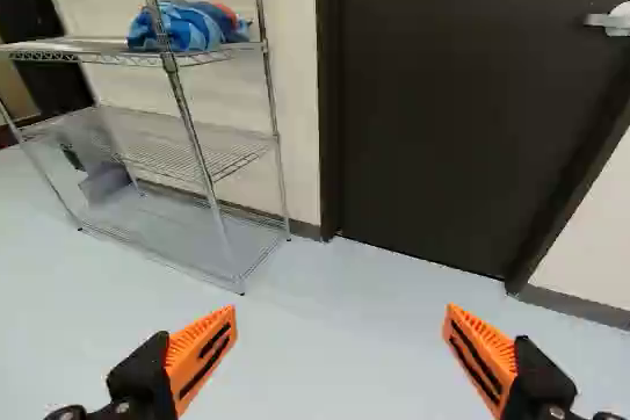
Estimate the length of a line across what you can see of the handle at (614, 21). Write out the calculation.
Actual size ~ 6.5 cm
Endpoints: (614, 7), (614, 36)
Size in the image = 36 - 7 = 29 px
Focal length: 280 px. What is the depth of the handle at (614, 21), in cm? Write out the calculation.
Distance from the camera = focal length * actual size / size in the image = 280 * 6.5 / 29 = 62.8 cm
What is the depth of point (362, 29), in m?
0.867
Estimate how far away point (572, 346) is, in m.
1.024
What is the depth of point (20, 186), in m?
1.875
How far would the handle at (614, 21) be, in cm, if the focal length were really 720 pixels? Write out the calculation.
Distance from the camera = focal length * actual size / size in the image = 720 * 6.5 / 29 = 161.4 cm
